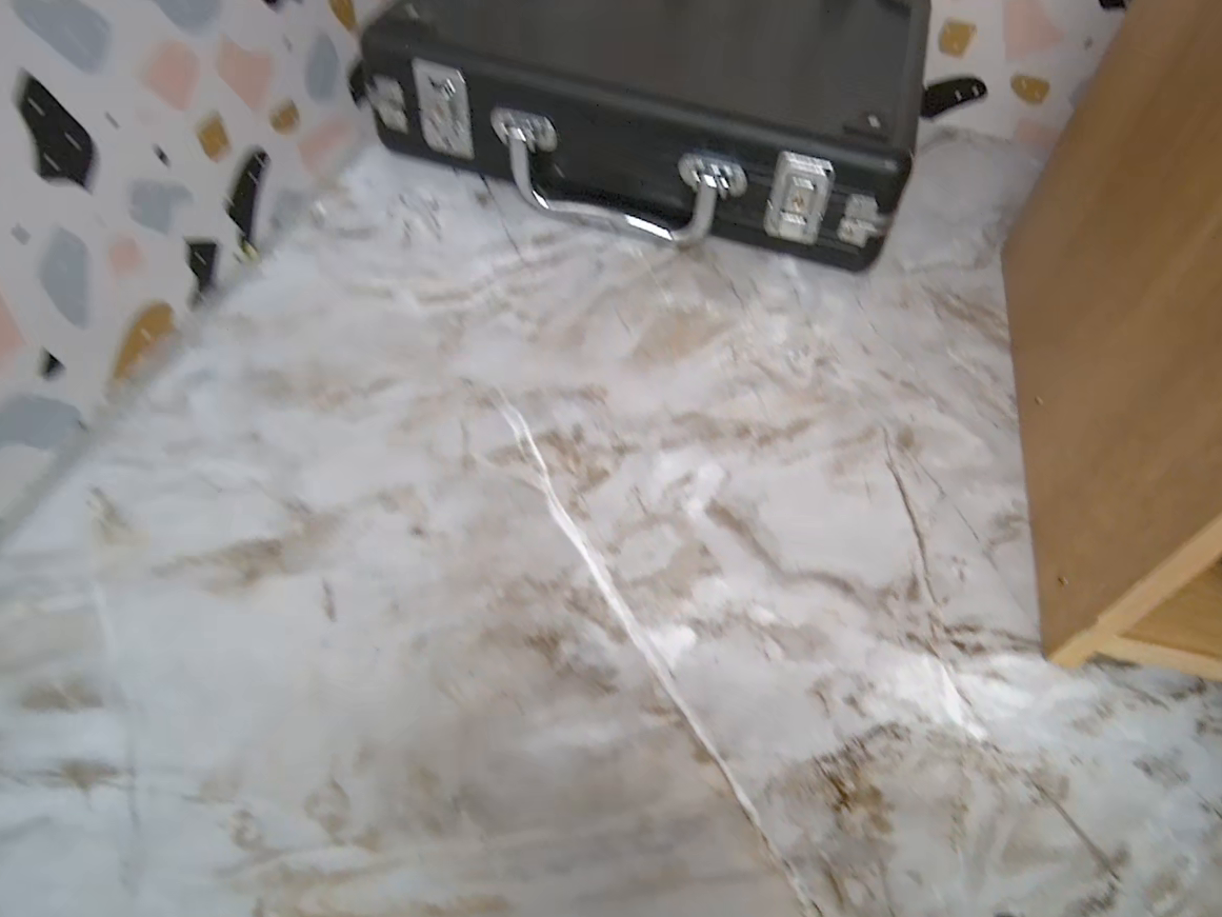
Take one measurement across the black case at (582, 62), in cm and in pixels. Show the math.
Real span ≈ 27.7 cm
Opposite edges: (377, 17), (915, 136)
Apparent span = √((915 - 377)² + (136 - 17)²) = 551 px
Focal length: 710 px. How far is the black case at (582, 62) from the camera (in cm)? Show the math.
Distance from the camera = focal length · real span / apparent span = 710 · 27.7 / 551 = 35.7 cm
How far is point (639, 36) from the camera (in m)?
0.365
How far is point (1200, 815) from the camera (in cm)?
25.1
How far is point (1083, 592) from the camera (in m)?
0.261
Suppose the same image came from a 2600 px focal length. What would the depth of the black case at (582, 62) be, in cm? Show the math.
Distance from the camera = focal length · real span / apparent span = 2600 · 27.7 / 551 = 130.7 cm
